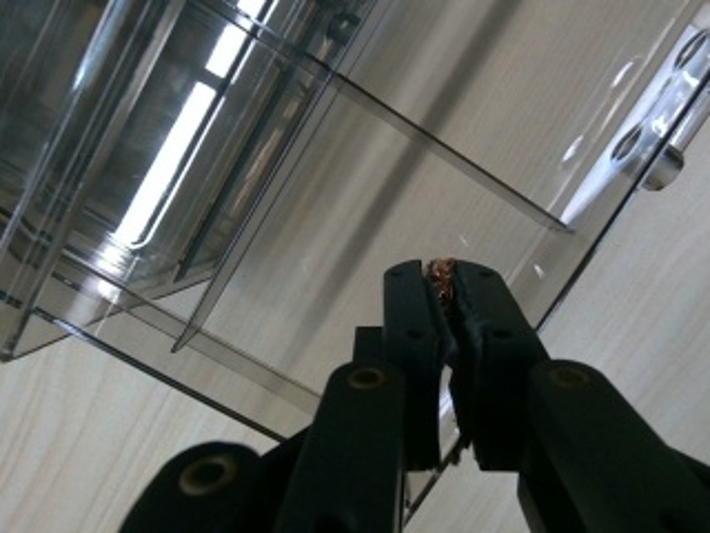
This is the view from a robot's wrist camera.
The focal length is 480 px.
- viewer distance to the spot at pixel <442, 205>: 18.9 cm.
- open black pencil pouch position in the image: Not visible.
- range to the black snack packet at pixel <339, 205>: Not in view.
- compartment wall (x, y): <429, 141>
